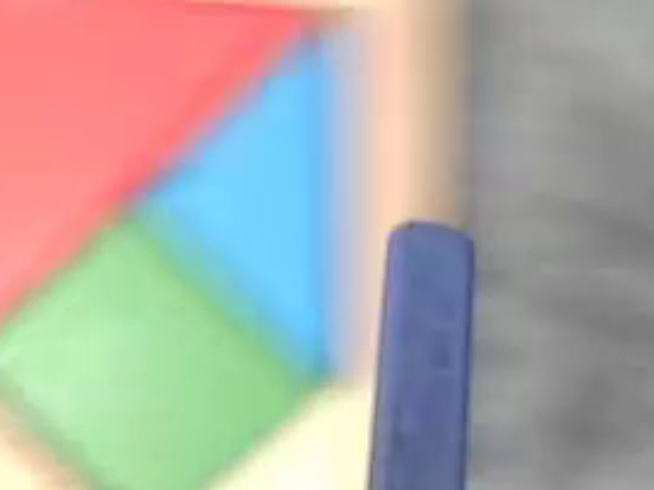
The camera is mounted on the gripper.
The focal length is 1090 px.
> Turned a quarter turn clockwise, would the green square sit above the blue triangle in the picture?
Yes.
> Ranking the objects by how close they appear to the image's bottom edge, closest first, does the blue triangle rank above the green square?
No.
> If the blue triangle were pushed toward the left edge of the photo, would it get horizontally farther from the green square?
No.
